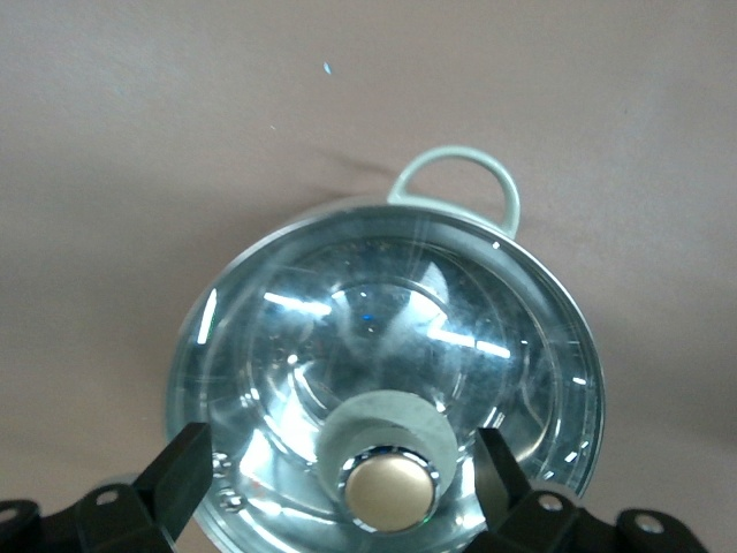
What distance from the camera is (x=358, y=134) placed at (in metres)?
0.346

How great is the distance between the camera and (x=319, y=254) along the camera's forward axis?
244mm

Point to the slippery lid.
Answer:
[380, 347]

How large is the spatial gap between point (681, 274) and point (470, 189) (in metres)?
0.195

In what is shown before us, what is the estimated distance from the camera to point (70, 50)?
1.079ft

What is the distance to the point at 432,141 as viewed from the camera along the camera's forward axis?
34.8 cm

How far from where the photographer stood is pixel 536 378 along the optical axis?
0.891 feet

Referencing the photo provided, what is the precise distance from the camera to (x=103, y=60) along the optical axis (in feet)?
1.085

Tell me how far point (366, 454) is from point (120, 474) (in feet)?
1.027

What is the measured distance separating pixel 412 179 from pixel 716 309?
28.5cm

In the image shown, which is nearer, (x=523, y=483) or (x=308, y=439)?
(x=523, y=483)

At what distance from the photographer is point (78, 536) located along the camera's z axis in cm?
9.5

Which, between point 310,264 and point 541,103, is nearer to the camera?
point 310,264

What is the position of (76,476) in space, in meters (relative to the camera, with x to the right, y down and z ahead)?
(-0.261, 0.172, 0.390)

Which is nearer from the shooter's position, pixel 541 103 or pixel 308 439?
pixel 308 439

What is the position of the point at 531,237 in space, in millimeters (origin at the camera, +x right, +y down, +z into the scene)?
(130, -36, 365)

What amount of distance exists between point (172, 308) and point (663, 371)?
0.425 m

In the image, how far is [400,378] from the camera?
297 mm
